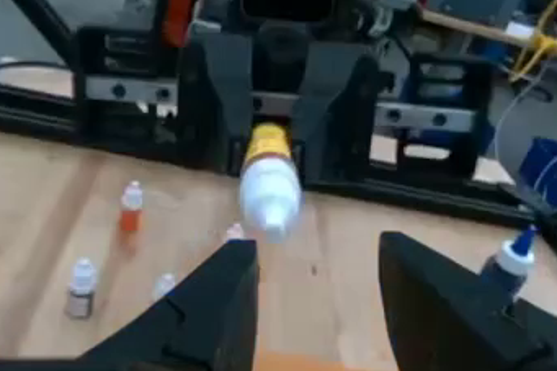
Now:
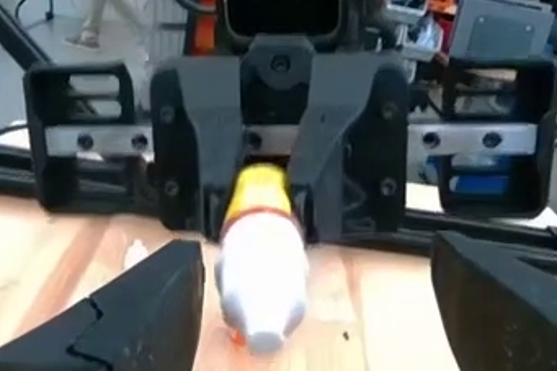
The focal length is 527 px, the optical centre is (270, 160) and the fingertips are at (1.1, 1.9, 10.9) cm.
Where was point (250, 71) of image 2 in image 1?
[260, 49]
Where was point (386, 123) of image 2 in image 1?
[361, 100]
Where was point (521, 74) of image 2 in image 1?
[468, 71]
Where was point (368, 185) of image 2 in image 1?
[343, 145]
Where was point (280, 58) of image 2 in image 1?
[284, 40]
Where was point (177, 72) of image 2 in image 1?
[202, 46]
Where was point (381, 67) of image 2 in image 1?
[361, 57]
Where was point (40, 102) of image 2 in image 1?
[83, 55]
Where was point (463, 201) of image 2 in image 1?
[414, 163]
